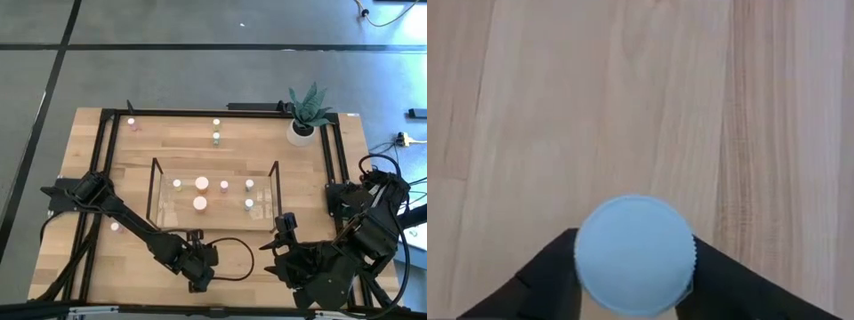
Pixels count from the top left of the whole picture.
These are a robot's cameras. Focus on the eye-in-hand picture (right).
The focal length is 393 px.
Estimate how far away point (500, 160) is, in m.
0.150
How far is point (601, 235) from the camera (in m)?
0.089
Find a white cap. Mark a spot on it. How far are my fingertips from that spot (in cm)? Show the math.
Where the fingertips would meet: pixel (631, 251), depth ≈ 11.0 cm
White cap: pixel (634, 256), depth ≈ 8.7 cm
Forward = object depth - fingertip depth = 8.7 - 11.0 = -2.3 cm
Right of the fingertips ≈ -0.1 cm
Down from the fingertips ≈ -0.3 cm
Total distance = √(forward² + right² + down²) = √((-2.3)² + (-0.1)² + (-0.3)²) = 2.3 cm
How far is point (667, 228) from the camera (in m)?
0.088
